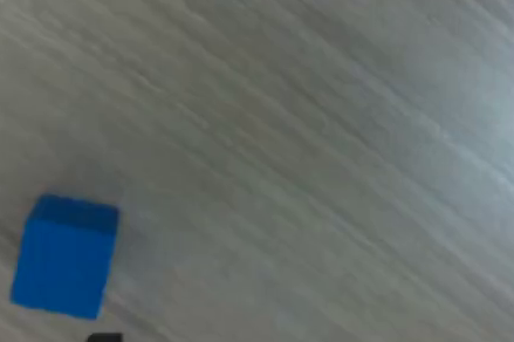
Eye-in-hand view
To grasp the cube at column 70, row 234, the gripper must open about 25 mm.
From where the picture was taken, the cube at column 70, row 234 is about 197 mm away.
